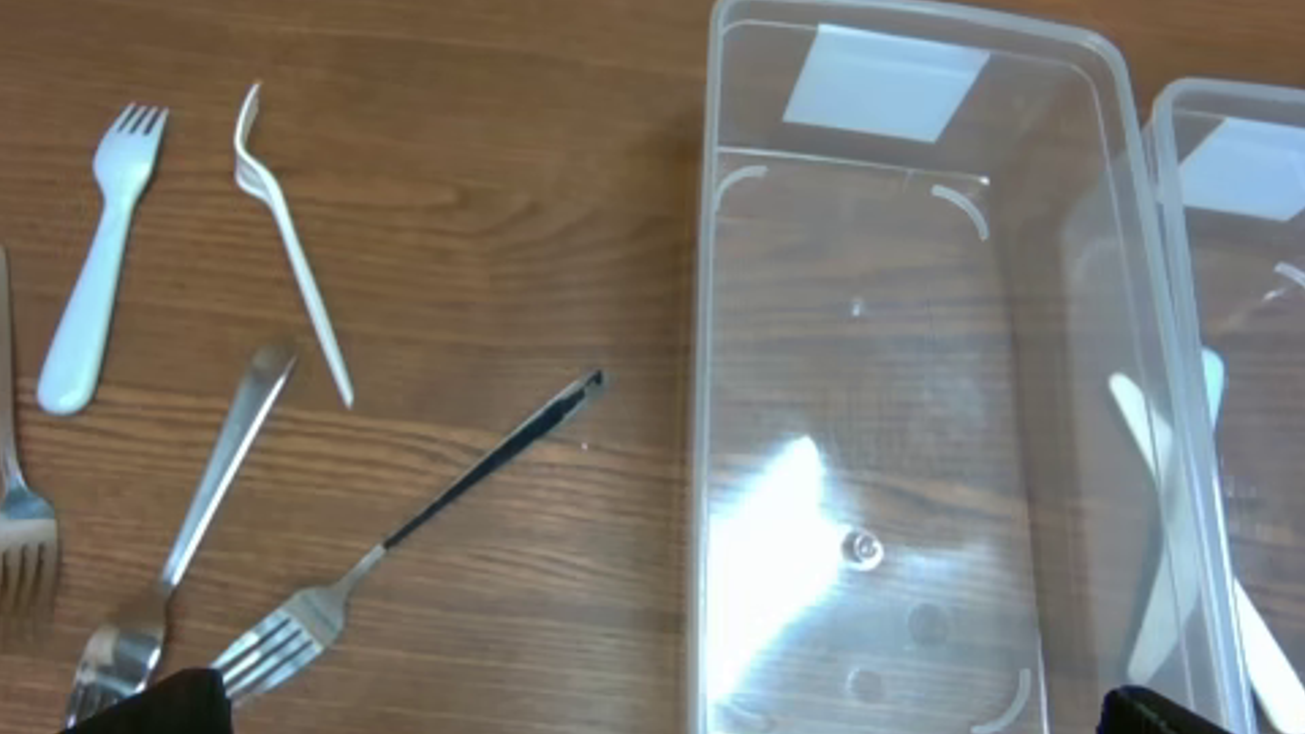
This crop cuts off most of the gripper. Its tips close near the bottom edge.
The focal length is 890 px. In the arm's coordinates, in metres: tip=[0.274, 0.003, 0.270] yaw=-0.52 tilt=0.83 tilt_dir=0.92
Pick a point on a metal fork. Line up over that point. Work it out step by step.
Metal fork: at (297, 632)
Where the gripper would land: (564, 729)
Error right in the image ~ -0.108 m
Error up in the image ~ 0.035 m
Image right, in the arm's axes = (cos(yaw), sin(yaw)) = (cos(-0.52), sin(-0.52)) = (0.868, -0.497)
Image up, in the arm's axes = (-sin(yaw), cos(yaw)) = (0.497, 0.868)
Move = error right * image right + error up * image up = -0.108 * (0.868, -0.497) + 0.035 * (0.497, 0.868) = (-0.076, 0.084) m
Goal = tip + move = (0.274, 0.003) + (-0.076, 0.084) = (0.198, 0.087) m
Distance to move = sqrt((-0.076)**2 + 0.084**2) = 0.113 m
Lined up before the move (within 0.02 m)? 0.113 >= 0.02, so no
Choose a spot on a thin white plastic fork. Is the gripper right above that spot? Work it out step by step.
Thin white plastic fork: at (256, 180)
Where the gripper would land: (564, 729)
Error right in the image ~ -0.156 m
Error up in the image ~ 0.241 m
Image right, in the arm's axes = (cos(yaw), sin(yaw)) = (cos(-0.52), sin(-0.52)) = (0.868, -0.497)
Image up, in the arm's axes = (-sin(yaw), cos(yaw)) = (0.497, 0.868)
Move = error right * image right + error up * image up = -0.156 * (0.868, -0.497) + 0.241 * (0.497, 0.868) = (-0.016, 0.287) m
Goal = tip + move = (0.274, 0.003) + (-0.016, 0.287) = (0.258, 0.290) m
Distance to move = sqrt((-0.016)**2 + 0.287**2) = 0.287 m
Lined up (within 0.02 m)? 0.287 >= 0.02, so no
